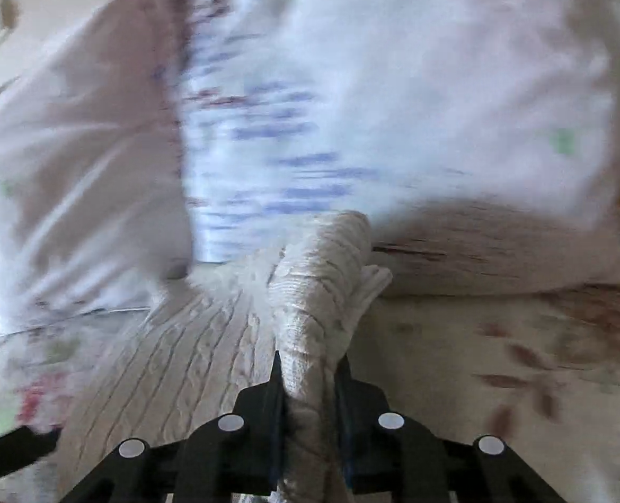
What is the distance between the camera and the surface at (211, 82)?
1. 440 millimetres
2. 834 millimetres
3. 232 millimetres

3.

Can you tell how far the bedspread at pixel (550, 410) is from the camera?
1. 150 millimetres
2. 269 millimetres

1.

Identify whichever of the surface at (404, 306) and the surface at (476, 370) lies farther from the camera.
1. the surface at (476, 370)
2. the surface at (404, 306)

2.

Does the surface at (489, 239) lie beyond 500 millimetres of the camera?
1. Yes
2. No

2.

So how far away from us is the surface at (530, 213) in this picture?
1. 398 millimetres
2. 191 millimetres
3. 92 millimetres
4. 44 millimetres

2.

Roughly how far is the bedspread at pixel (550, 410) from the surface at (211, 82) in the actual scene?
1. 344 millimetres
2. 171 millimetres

1.

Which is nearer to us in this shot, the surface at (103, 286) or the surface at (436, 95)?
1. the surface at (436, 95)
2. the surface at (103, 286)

1.

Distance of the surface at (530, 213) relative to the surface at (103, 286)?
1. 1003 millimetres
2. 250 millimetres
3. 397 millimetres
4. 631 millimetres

3.

